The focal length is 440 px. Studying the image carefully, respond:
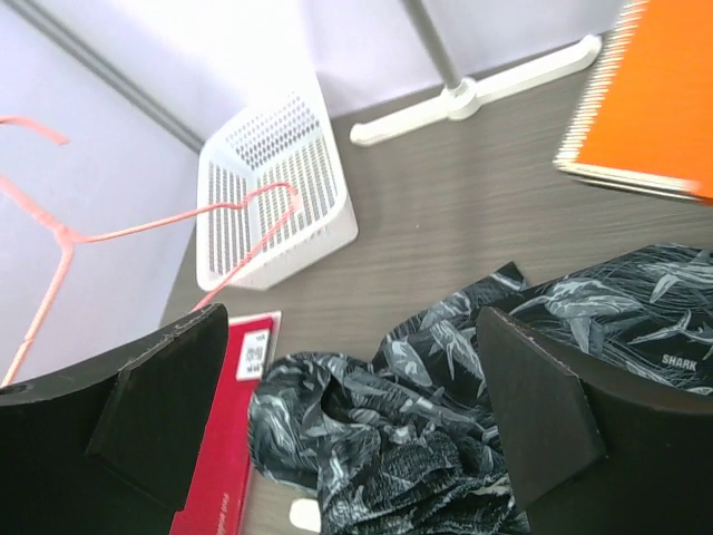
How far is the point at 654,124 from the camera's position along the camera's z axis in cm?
8.9

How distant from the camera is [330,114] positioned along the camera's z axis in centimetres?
81.9

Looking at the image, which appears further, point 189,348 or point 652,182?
point 189,348

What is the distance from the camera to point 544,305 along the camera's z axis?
1.490 ft

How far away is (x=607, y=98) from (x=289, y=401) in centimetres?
47.3

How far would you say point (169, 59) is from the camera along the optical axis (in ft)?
2.520

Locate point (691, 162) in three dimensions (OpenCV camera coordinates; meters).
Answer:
(0.065, -0.020, 0.084)

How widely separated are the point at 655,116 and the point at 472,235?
469 millimetres

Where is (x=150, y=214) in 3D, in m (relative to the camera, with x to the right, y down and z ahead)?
(-0.414, -0.105, 0.867)

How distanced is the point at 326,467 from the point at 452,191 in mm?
382

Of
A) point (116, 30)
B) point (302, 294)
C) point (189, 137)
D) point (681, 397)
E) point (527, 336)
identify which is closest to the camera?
point (681, 397)

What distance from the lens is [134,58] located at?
2.558 feet

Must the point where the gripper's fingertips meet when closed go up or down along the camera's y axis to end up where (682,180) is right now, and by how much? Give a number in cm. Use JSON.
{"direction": "up", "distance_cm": 3.5}

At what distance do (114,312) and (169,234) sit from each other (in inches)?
7.64

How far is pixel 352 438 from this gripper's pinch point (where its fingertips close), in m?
0.308

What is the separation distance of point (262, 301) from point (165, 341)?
0.606m

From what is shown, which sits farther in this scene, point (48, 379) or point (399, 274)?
point (399, 274)

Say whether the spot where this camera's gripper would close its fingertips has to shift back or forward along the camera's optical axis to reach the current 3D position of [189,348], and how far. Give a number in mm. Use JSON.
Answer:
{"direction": "back", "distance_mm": 32}

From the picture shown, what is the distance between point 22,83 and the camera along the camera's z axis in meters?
0.696

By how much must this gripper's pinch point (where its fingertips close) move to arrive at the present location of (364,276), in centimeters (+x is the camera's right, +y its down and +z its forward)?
(1.2, -0.4, 46.3)

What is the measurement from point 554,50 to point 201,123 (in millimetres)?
681

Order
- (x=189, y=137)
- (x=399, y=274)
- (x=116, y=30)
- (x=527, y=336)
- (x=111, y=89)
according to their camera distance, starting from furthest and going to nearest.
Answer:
(x=189, y=137)
(x=111, y=89)
(x=116, y=30)
(x=399, y=274)
(x=527, y=336)

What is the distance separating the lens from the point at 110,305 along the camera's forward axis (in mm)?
785

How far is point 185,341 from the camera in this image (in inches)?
4.48

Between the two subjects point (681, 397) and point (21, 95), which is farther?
point (21, 95)

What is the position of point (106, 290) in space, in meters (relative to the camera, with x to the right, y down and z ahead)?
(-0.455, 0.042, 0.782)

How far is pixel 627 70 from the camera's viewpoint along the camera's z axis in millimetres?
95
